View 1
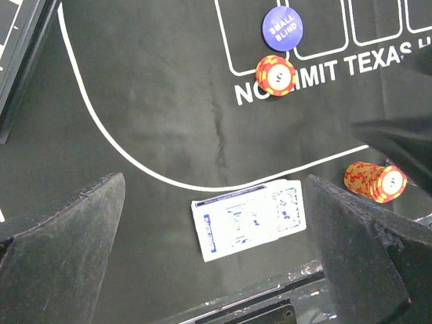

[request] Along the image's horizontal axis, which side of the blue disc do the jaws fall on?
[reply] left
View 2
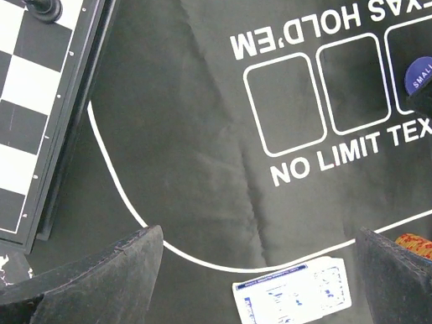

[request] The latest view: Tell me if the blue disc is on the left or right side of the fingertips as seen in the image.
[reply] right
